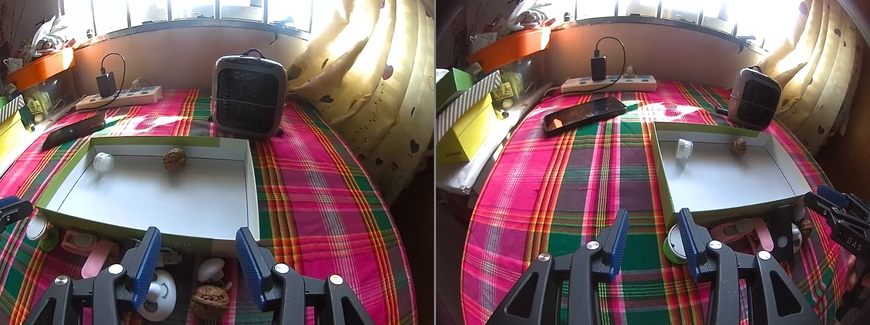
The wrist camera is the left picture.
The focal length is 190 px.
* **3D dist the small grey heater seen at [249, 98] to the green-based round lid seen at [37, 228]:** 12.9 inches
* **width across the walnut seen at [175, 159]:** 1.2 inches
* **nearer to lens (the pink clip seen at [95, 252] / the walnut seen at [175, 159]):** the pink clip
* **which farther the small grey heater seen at [249, 98] vs the white panda-face toy seen at [159, 295]:** the small grey heater
* **shallower of the small white cap seen at [103, 161] and the green-based round lid seen at [37, 228]:** the green-based round lid
